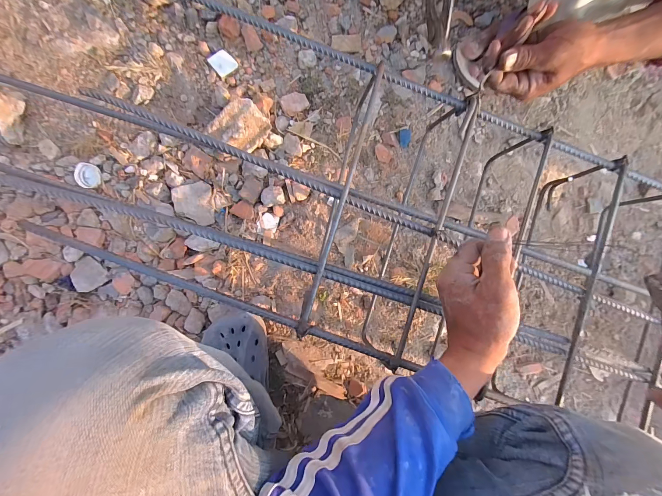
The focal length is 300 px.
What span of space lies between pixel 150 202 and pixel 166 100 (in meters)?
0.171

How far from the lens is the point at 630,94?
1.853 feet

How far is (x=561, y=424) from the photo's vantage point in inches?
9.41

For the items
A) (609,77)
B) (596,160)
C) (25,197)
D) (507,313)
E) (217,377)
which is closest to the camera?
(217,377)

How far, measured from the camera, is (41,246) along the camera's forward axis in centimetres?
46.4

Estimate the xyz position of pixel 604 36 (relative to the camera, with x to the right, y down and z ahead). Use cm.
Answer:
(29.4, -22.7, 31.9)

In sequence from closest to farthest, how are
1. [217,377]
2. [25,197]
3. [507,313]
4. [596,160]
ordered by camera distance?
[217,377]
[507,313]
[596,160]
[25,197]

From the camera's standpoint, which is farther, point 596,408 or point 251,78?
point 596,408

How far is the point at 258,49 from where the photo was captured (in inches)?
19.44

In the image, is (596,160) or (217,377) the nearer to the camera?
(217,377)

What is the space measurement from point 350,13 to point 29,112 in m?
0.540

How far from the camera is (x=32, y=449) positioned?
115 mm

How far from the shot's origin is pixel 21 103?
459 millimetres

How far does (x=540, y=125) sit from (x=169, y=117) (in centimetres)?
66.4

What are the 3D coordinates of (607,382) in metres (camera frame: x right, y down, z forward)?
(0.550, 0.266, 0.589)

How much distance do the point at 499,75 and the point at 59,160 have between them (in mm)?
652

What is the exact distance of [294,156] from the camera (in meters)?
0.507

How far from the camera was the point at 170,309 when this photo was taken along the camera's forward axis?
19.55 inches

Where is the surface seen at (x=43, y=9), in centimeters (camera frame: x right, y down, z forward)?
(-44.6, -37.0, 46.0)

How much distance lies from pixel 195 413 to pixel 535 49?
0.465 m

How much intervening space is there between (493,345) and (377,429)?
0.122m

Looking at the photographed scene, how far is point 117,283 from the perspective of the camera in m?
0.486

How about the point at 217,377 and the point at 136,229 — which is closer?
the point at 217,377
